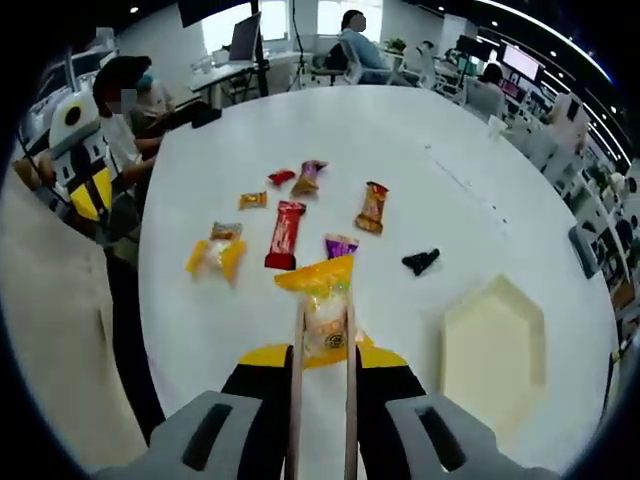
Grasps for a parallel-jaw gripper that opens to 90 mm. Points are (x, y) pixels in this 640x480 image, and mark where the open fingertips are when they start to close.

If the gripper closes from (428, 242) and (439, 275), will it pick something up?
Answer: Yes

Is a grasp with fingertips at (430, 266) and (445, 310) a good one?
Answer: No

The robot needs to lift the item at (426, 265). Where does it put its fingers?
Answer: [[417, 247], [431, 278]]

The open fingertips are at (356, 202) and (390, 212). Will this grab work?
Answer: Yes

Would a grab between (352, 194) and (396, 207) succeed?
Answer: Yes

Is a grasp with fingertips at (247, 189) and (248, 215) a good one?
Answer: Yes

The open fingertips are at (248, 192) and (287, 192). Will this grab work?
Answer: No

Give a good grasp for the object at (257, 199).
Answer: [[234, 201], [274, 199]]

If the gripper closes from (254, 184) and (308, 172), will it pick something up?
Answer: No

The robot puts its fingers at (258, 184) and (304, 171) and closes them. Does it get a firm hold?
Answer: No

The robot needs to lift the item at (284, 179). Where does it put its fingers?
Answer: [[266, 187], [296, 169]]

